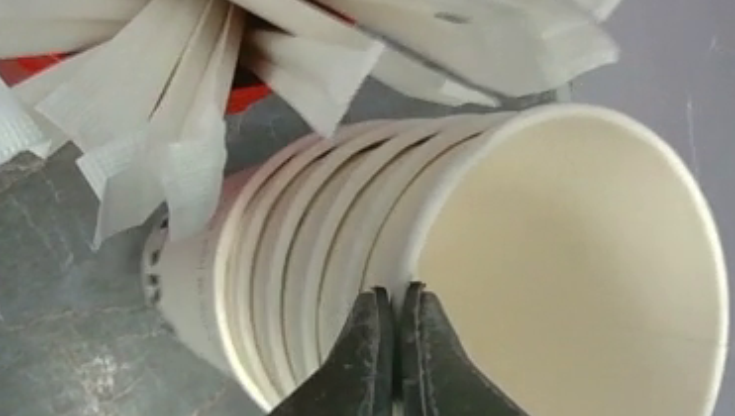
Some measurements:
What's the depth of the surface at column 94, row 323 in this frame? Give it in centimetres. approximately 33 centimetres
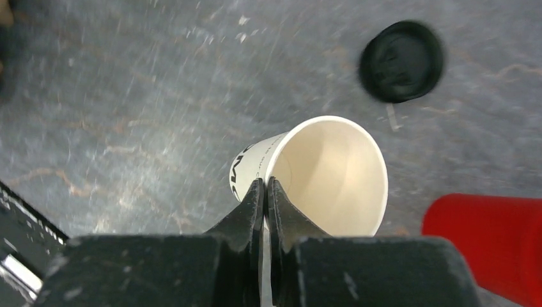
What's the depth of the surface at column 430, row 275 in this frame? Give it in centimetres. approximately 3 centimetres
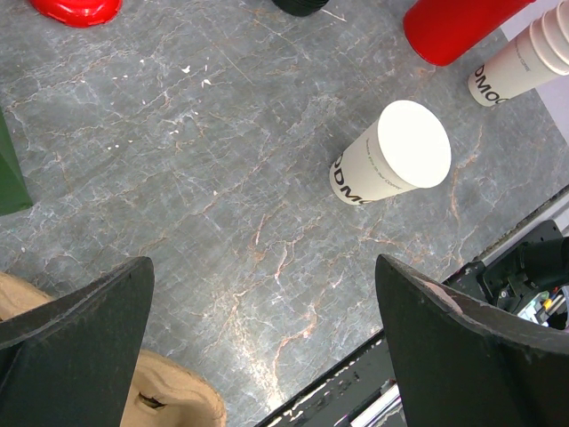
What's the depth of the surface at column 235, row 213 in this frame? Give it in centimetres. approximately 39 centimetres
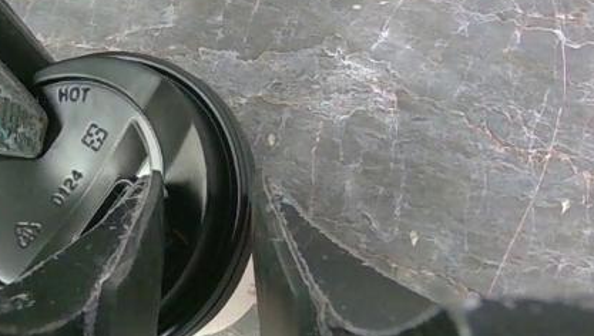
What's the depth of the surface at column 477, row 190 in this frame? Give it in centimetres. approximately 26 centimetres
